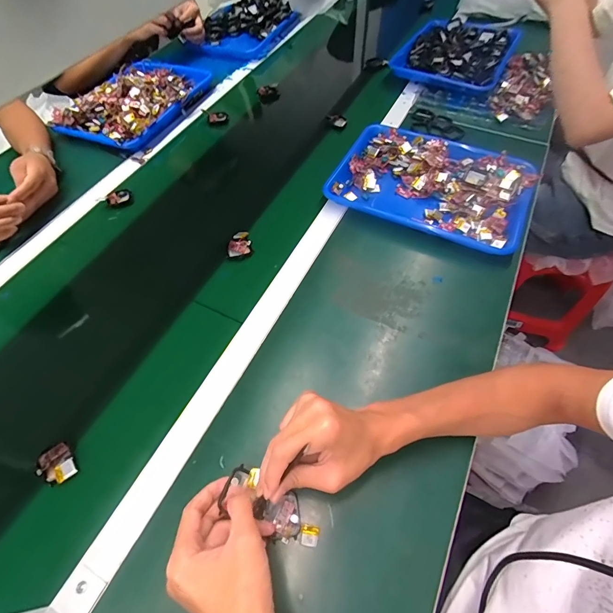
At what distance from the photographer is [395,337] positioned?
0.50 meters

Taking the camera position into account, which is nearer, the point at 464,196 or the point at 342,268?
the point at 342,268

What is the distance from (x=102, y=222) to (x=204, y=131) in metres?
0.34

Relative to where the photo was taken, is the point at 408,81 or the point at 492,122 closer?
the point at 492,122

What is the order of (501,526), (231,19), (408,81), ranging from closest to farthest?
(501,526), (408,81), (231,19)

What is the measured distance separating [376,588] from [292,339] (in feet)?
0.95

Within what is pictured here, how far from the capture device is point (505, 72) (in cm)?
84.5

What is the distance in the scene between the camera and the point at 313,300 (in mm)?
514

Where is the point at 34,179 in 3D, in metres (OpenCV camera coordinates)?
(-0.479, -0.224, 0.631)

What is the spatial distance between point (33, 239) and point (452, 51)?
0.98 m

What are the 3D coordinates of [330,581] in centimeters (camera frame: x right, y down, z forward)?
(2.4, 27.4, 35.7)

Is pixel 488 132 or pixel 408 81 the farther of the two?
pixel 408 81

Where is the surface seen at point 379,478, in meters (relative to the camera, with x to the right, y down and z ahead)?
(0.083, 0.197, 0.410)

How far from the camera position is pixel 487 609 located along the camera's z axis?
1.209 feet

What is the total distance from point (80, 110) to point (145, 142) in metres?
0.18

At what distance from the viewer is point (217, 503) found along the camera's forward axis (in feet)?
1.17

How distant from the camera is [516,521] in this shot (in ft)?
1.57

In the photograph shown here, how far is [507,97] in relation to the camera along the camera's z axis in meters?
0.77

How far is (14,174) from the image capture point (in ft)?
2.12

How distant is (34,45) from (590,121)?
49.93 inches

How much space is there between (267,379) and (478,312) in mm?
314

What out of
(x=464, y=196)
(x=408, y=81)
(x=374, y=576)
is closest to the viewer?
(x=374, y=576)

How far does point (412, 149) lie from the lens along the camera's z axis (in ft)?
2.25
